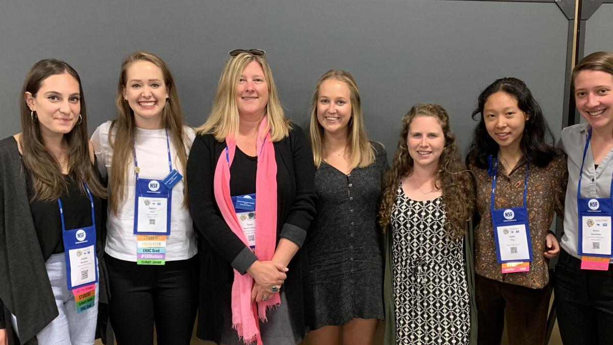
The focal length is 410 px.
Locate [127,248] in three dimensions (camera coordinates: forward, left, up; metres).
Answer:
(1.93, 0.84, -0.35)

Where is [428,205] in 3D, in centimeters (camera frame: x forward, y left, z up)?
(200, -59, -16)

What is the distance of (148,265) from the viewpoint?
1.93 m

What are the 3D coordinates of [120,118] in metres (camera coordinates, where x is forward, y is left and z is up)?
(2.03, 0.92, 0.27)

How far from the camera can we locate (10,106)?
2447 mm

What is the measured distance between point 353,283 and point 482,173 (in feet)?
2.92

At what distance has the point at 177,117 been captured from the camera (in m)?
2.07

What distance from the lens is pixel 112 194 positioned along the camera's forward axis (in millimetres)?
1942

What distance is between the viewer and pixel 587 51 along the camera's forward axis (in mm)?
2492

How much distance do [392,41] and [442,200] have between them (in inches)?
41.4

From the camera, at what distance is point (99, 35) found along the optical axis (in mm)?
2420

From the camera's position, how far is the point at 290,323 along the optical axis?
6.33 feet

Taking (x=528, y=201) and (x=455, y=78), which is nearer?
(x=528, y=201)

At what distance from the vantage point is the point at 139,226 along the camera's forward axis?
6.32ft

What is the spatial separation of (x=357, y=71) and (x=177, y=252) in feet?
4.80

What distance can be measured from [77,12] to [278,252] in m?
1.85

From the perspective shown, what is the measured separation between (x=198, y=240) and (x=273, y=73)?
1.08 metres

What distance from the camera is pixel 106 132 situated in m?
2.10

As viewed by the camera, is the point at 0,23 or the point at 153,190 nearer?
the point at 153,190

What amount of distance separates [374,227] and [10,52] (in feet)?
7.60

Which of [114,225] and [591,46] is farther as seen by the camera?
[591,46]
